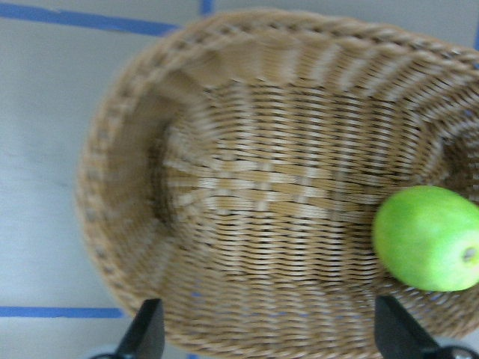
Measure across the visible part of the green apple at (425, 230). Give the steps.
Real span ~ 7.7 cm
Edges: (425, 185), (425, 289)
Apparent span = 289 - 185 = 104 px
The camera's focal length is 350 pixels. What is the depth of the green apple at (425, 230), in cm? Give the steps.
Depth = focal length * real span / apparent span = 350 * 7.7 / 104 = 25.9 cm
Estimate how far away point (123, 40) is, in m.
0.273
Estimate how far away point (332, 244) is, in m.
0.297
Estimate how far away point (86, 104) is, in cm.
28.1
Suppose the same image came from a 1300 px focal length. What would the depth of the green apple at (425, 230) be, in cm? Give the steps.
Depth = focal length * real span / apparent span = 1300 * 7.7 / 104 = 96.2 cm
